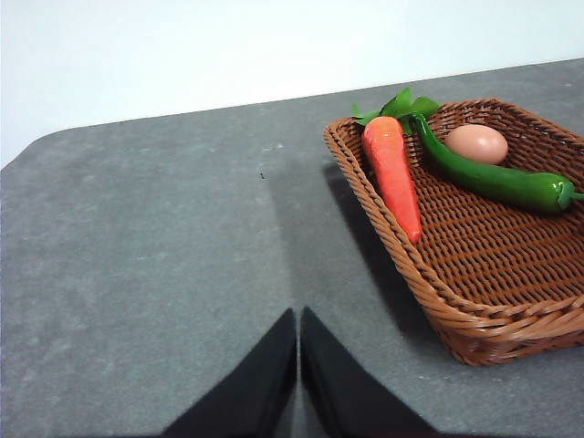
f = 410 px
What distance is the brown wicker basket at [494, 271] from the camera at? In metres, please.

0.293

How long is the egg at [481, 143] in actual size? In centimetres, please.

5.5

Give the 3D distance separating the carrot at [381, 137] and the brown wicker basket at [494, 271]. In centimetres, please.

15.4

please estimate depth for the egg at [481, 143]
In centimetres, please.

39.3

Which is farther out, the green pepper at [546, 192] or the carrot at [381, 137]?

carrot

